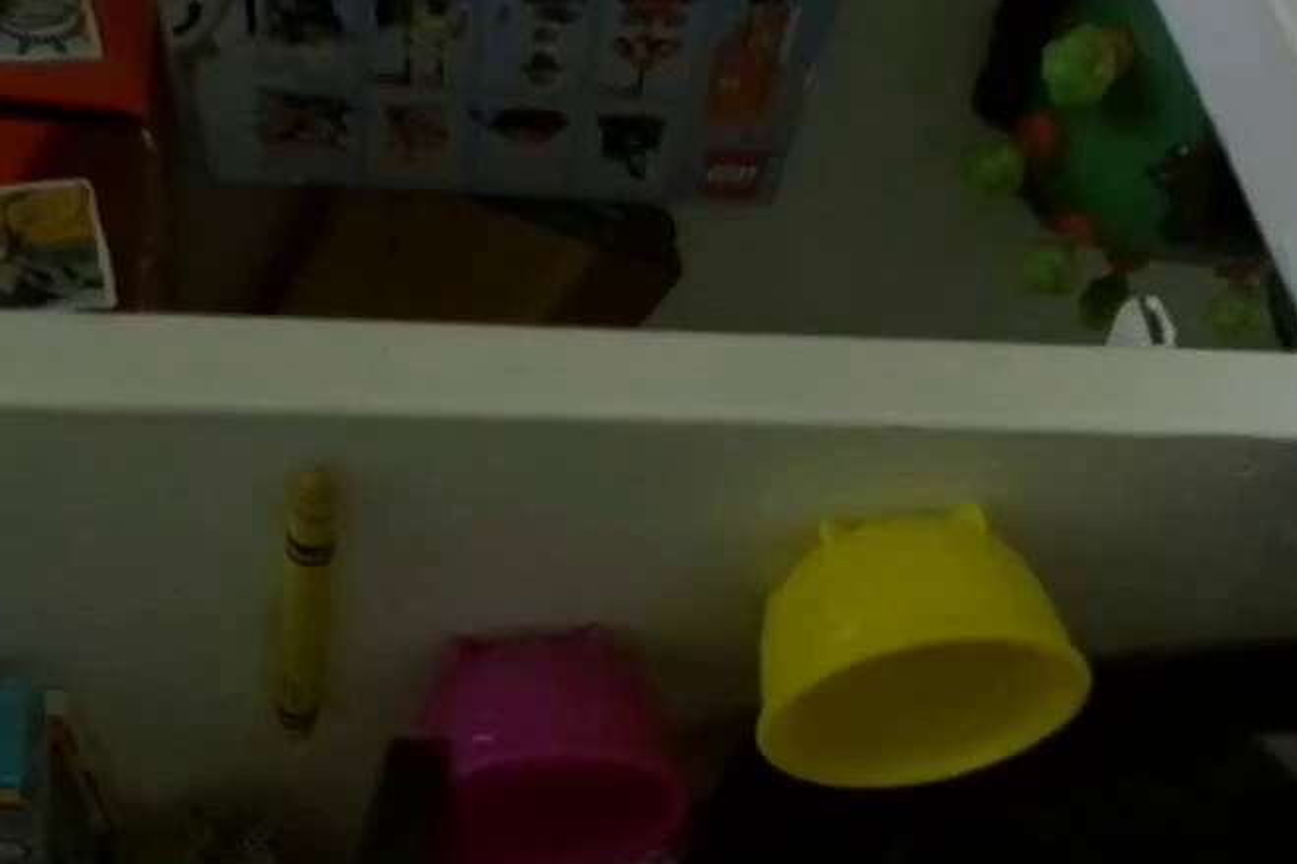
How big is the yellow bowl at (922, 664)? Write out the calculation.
True span ≈ 5.3 cm
Edges: (763, 668), (1063, 630)
Span in pixels = √((1063 - 763)² + (668 - 630)²) = 302 px
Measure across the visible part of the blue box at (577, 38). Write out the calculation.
True span ≈ 20.7 cm
Edges: (170, 38), (825, 38)
Span in pixels = 825 - 170 = 655 px
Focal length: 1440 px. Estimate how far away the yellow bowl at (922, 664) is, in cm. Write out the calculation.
Distance from the camera = focal length · true span / span in pixels = 1440 · 5.3 / 302 = 25.3 cm
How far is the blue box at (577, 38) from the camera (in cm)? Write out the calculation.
Distance from the camera = focal length · true span / span in pixels = 1440 · 20.7 / 655 = 45.5 cm
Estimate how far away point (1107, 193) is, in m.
0.519
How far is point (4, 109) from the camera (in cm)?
44.2
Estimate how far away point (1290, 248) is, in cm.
27.1
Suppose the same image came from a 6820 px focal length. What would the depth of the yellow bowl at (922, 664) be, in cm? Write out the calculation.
Distance from the camera = focal length · true span / span in pixels = 6820 · 5.3 / 302 = 119.7 cm
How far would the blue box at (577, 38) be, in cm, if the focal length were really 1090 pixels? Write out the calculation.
Distance from the camera = focal length · true span / span in pixels = 1090 · 20.7 / 655 = 34.4 cm
